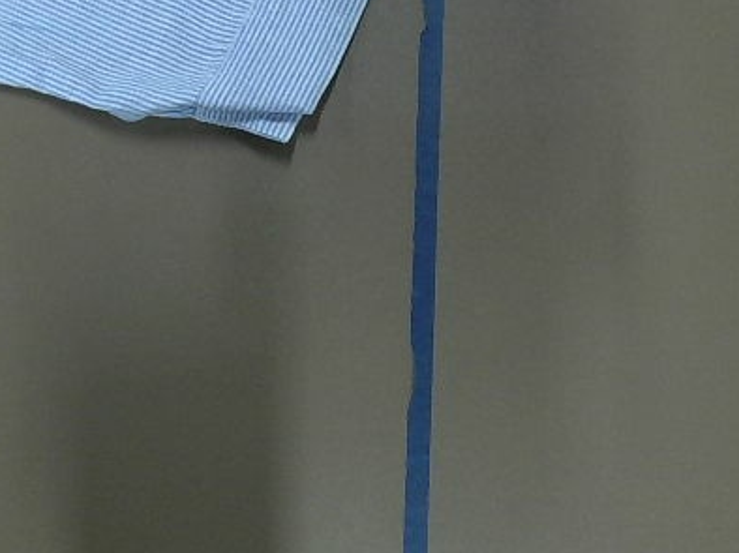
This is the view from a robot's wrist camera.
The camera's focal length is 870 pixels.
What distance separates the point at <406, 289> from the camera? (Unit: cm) 36.6
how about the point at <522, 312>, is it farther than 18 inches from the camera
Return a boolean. false
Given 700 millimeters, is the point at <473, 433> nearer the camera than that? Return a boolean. true
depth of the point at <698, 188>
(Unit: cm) 36.6
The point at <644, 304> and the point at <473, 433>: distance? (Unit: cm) 9.0
